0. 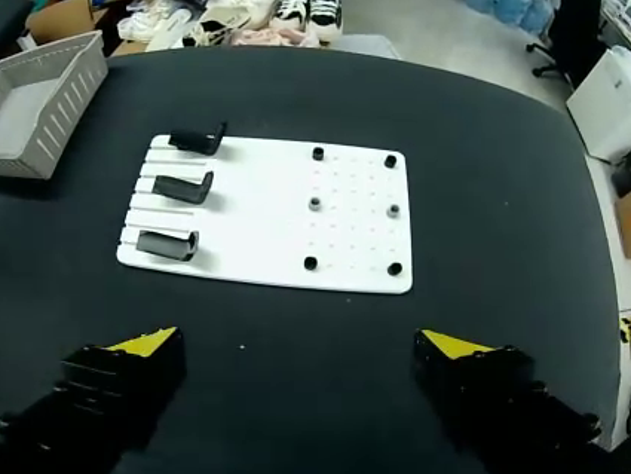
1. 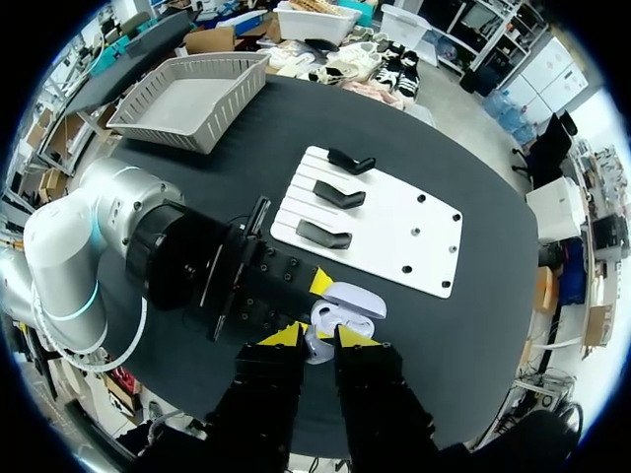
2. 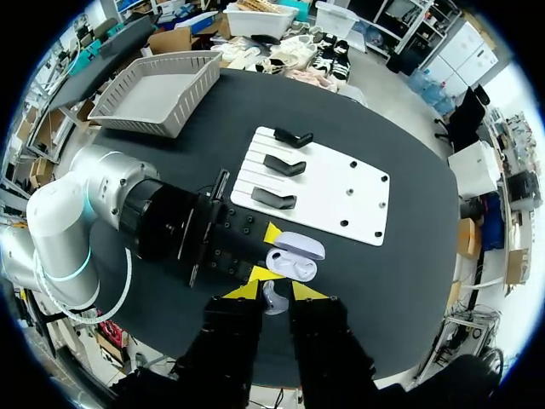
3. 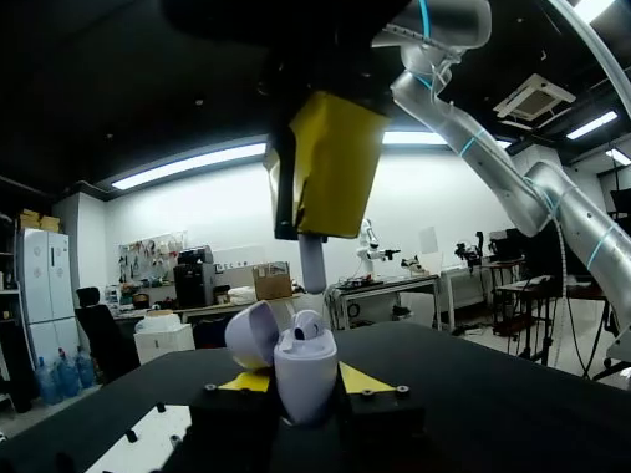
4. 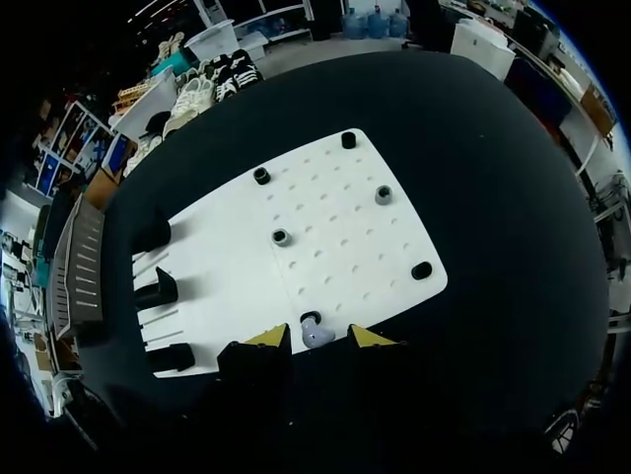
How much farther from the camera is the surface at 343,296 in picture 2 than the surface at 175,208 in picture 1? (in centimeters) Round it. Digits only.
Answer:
18
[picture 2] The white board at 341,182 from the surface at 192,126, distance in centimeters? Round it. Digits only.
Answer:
32
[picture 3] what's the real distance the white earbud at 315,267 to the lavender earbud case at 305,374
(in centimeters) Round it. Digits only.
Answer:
4
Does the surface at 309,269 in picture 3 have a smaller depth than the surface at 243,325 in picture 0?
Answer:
Yes.
